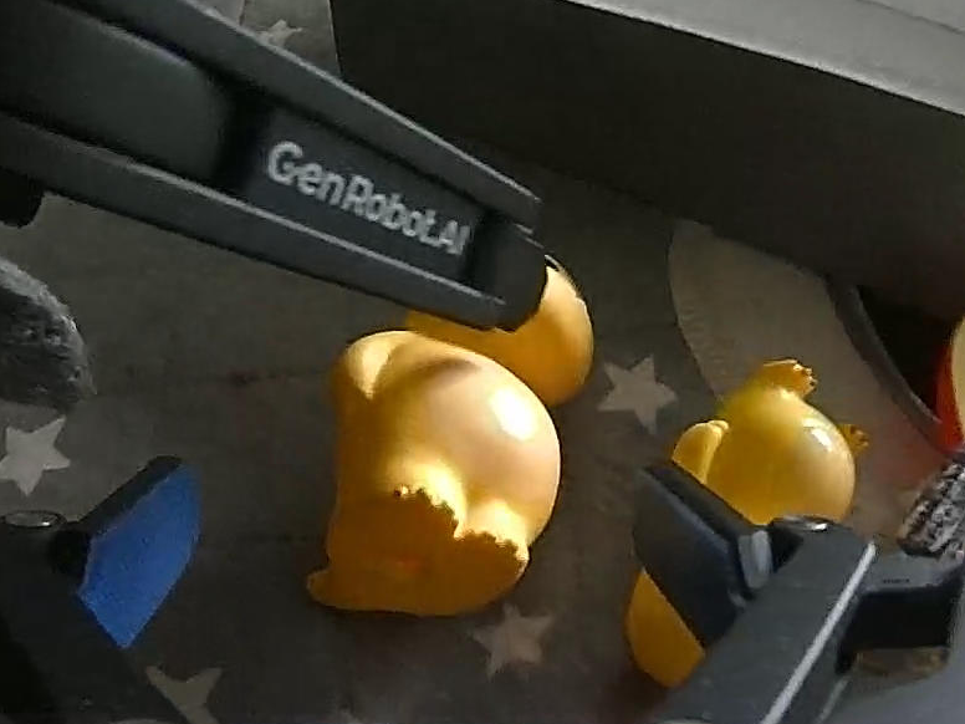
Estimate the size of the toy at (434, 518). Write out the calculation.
Real size ≈ 5.6 cm
Endpoints: (423, 613), (455, 345)
Size in the image = √((455 - 423)² + (613 - 345)²) = 270 px
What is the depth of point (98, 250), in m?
0.304
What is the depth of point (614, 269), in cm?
27.3
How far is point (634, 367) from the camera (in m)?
0.244
